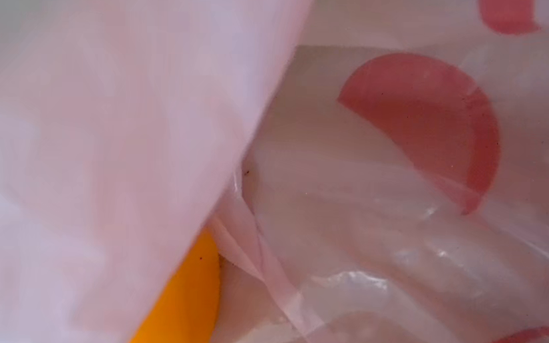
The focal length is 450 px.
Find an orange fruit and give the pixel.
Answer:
(178,304)

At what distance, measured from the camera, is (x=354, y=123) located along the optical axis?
0.565ft

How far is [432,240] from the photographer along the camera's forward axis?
0.152m

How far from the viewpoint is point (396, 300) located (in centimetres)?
15.1

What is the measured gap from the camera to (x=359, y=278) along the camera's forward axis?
0.158m

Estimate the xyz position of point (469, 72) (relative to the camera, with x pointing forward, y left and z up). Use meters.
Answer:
(0.159, -0.056, 0.027)

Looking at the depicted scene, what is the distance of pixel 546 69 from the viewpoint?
0.150 m

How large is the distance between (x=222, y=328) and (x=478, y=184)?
0.098 meters

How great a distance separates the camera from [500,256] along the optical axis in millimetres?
143

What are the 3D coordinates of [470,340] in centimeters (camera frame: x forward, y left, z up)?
(14.1, -5.2, -4.5)

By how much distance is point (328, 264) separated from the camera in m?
0.164

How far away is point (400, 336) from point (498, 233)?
0.126 ft

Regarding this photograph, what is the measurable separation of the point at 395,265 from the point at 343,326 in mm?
25

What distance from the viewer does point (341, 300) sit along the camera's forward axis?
159mm
